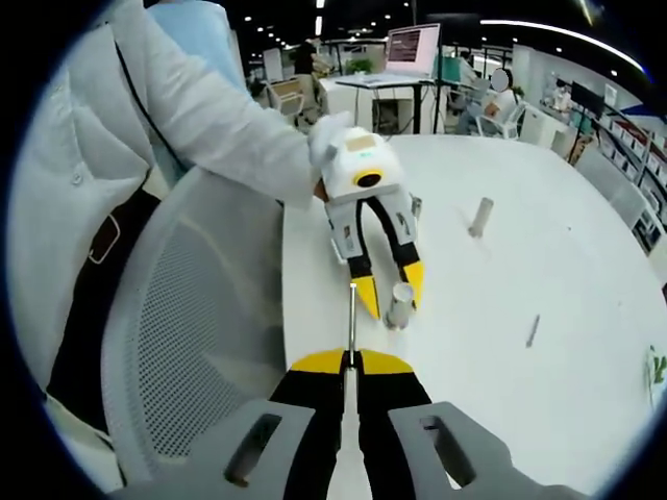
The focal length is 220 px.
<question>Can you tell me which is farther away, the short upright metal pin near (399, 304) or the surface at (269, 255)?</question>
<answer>surface at (269, 255)</answer>
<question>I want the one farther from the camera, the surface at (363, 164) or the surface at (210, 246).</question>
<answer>surface at (210, 246)</answer>
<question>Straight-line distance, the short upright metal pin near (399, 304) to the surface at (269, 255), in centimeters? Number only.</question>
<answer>21.8</answer>
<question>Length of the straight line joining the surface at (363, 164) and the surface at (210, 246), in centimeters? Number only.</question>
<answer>19.7</answer>
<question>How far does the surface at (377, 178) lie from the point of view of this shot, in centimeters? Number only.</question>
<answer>18.1</answer>
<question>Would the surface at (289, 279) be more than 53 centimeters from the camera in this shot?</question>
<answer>no</answer>
